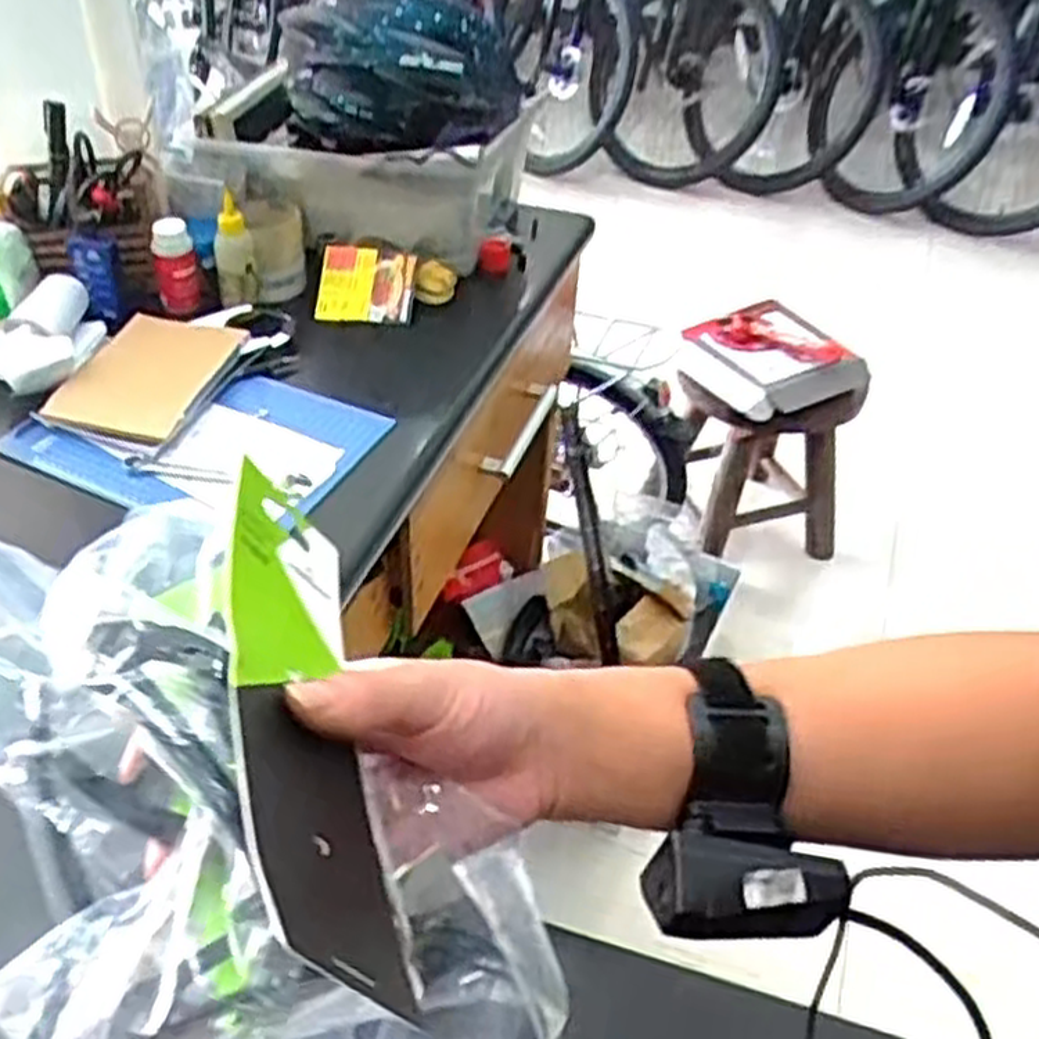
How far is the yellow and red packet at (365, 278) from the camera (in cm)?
110.2
